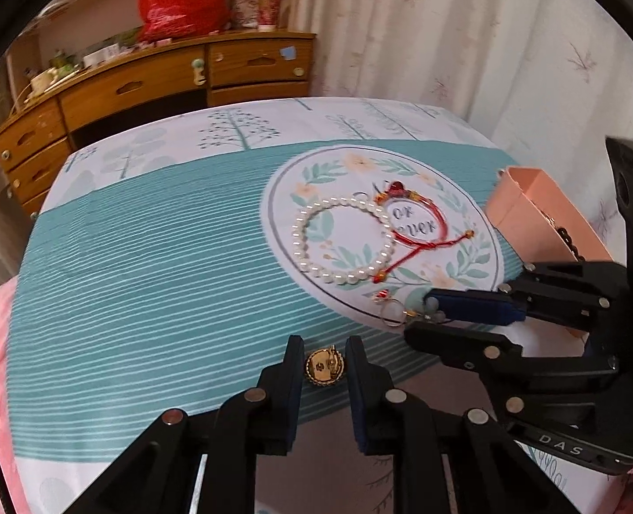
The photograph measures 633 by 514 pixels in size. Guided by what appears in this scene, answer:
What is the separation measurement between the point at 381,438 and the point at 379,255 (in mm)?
120

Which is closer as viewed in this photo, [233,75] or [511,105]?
[511,105]

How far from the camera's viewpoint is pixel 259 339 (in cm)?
13.0

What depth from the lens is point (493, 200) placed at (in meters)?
0.213

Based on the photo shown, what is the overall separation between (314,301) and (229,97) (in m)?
0.835

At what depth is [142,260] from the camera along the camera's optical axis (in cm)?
14.9

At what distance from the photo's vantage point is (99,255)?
5.80 inches

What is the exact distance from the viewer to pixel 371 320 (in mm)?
144

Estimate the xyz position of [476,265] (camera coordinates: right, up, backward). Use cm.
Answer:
(12.2, -0.5, -18.1)

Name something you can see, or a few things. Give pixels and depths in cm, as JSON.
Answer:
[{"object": "table", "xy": [155, 251], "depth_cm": 15.5}, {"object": "round gold brooch", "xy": [324, 366], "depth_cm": 12.0}]

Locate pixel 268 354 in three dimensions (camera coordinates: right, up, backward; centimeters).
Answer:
(-2.4, -4.8, -12.6)

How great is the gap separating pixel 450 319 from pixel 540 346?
0.288 ft

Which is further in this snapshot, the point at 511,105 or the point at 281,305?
the point at 511,105

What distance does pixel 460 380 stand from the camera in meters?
0.125

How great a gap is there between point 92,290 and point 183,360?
0.284 ft

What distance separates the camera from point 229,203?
0.190 m

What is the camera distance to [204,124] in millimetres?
272
